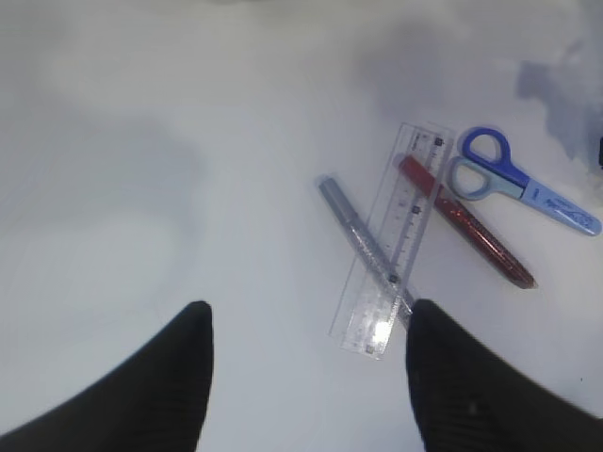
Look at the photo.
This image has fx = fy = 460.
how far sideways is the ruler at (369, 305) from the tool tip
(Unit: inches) 1.7in to the right
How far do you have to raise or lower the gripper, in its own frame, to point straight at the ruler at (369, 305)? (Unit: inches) 4.2in down
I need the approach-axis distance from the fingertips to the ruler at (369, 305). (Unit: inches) approx. 7.1in
